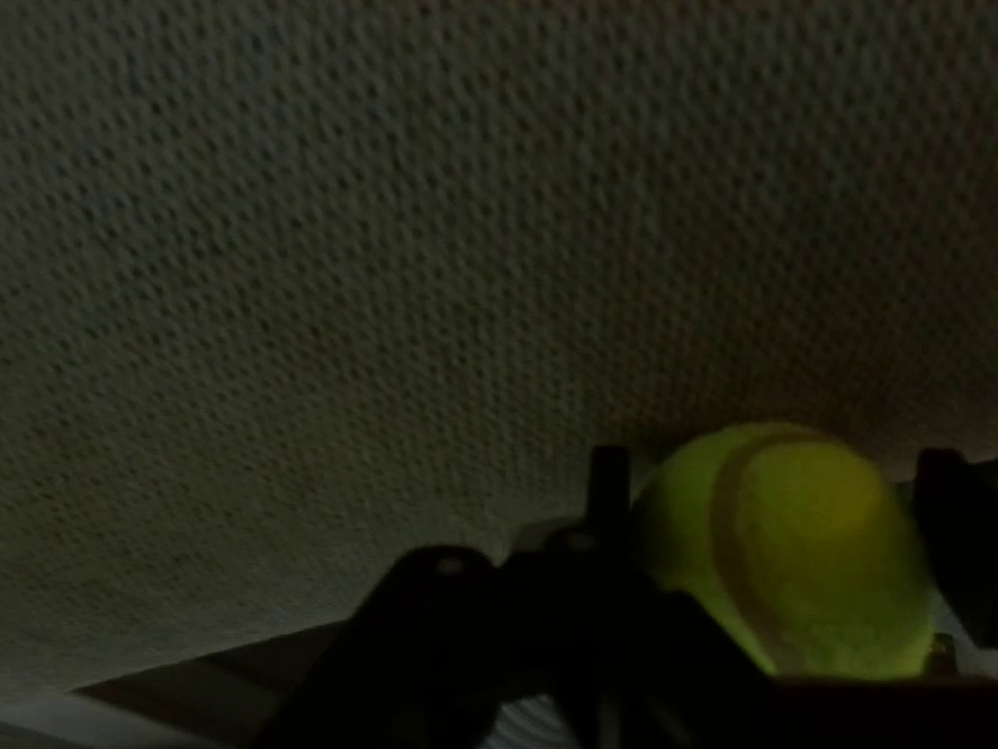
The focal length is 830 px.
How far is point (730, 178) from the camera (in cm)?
12.8
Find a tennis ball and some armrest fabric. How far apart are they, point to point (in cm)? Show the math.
Tennis ball: pixel (805, 549), depth ≈ 14.2 cm
Armrest fabric: pixel (522, 279), depth ≈ 13.8 cm
Gap in the image plane ≈ 6.6 cm
Depth gap = 14.2 - 13.8 = 0.4 cm
Distance = sqrt(gap in the image plane^2 + depth gap^2) = sqrt(6.6^2 + 0.4^2) = 6.6 cm
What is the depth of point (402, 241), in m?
0.133
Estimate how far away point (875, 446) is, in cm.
18.6
